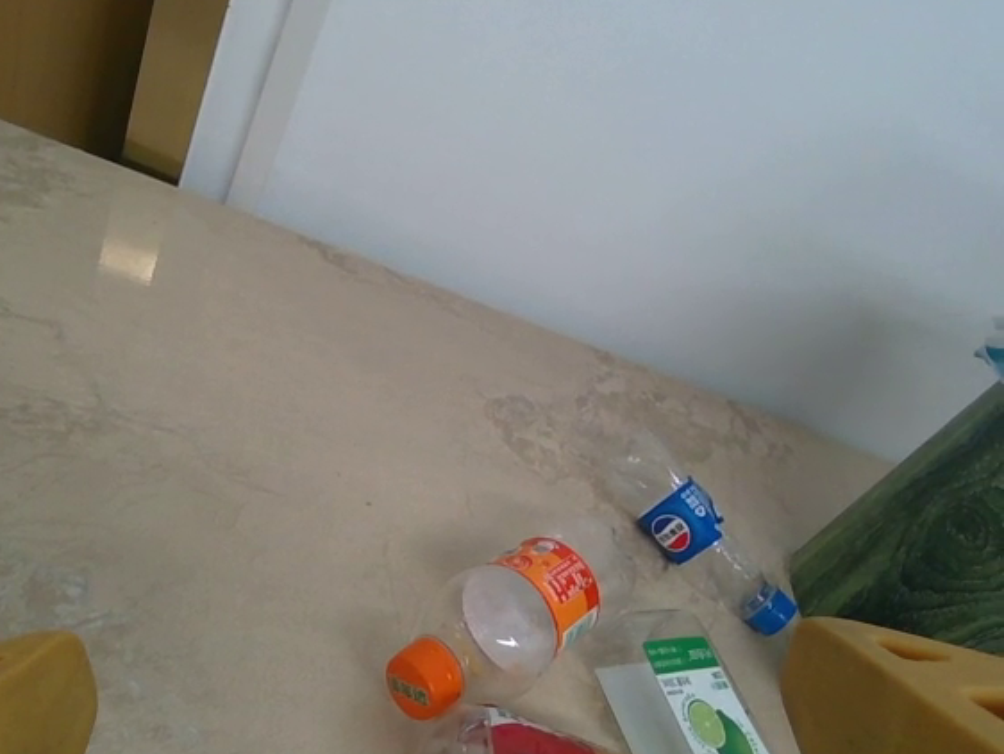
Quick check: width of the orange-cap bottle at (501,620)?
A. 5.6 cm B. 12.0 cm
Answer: A
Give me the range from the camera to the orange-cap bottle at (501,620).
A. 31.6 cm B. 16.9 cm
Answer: A
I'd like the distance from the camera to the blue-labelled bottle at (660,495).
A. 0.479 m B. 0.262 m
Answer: A
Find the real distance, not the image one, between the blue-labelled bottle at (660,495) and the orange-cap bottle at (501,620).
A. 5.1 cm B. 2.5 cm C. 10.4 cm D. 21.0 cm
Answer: D
